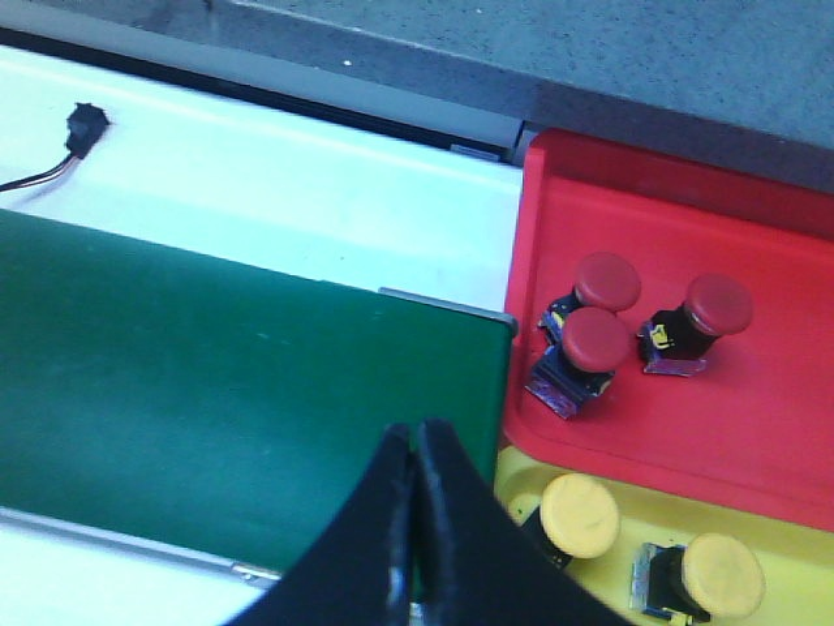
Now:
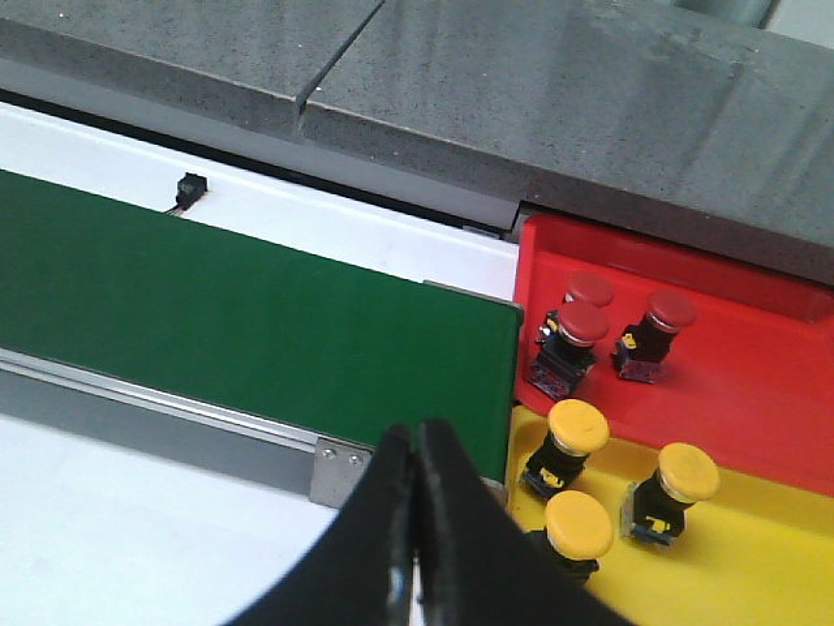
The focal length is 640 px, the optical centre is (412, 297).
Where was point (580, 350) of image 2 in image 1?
[591, 374]
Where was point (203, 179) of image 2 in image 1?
[100, 111]
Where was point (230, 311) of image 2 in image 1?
[109, 375]
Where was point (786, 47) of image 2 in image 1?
out of view
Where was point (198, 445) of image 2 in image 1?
hidden
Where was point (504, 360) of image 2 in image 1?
[486, 413]
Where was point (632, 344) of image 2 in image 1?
[663, 343]
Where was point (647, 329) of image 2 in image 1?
[683, 323]
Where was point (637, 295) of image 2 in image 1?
[678, 237]
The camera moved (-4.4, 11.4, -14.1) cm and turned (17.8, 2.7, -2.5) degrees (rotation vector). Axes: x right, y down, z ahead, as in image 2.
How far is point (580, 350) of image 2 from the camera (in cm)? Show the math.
In image 1: (591, 374)
Lens distortion: small
Corrected for the turn = (591, 374) rotated by (-17.8, -2.7, 2.5) degrees = (565, 596)
Parallax in y = 596 - 350 = 246 px
Pixels from centre = 596 - 297 = 299 px
Depth = (focal length * move down - pixels from centre * move ahead) / parallax = (640 * 11.4 - 299 * (-14.1)) / 246 = (7296 - (-4215.9)) / 246 = 11511.9 / 246 = 46.8 cm
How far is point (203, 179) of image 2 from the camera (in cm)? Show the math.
In image 1: (100, 111)
Lens distortion: small
Corrected for the turn = (100, 111) rotated by (-17.8, -2.7, 2.5) degrees = (80, 299)
Parallax in x = 80 - 203 = -123 px
Pixels from centre = 80 - 412 = -332 px
Depth = (focal length * move right - pixels from centre * move ahead) / parallax = (640 * (-4.4) - (-332) * (-14.1)) / (-123) = (-2816 - 4681.2) / (-123) = -7497.2 / (-123) = 61.0 cm
